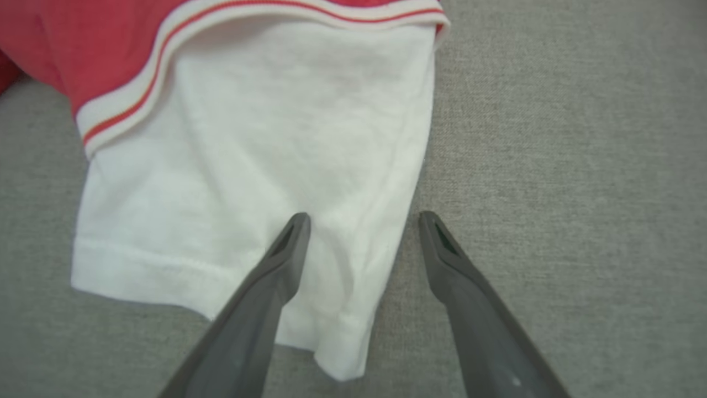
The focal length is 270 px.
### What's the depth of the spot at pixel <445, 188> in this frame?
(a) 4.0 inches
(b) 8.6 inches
(a) 4.0 inches

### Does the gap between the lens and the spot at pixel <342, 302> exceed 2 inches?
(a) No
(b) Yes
(b) Yes

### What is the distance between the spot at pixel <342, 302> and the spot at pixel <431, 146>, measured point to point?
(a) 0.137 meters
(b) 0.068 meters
(b) 0.068 meters

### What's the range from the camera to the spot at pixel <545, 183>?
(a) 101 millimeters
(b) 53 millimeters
(a) 101 millimeters

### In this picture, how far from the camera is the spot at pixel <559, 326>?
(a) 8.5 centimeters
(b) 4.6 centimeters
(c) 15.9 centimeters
(a) 8.5 centimeters

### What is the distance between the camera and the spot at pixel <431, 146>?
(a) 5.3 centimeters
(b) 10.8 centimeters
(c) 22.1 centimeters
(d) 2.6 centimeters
(b) 10.8 centimeters

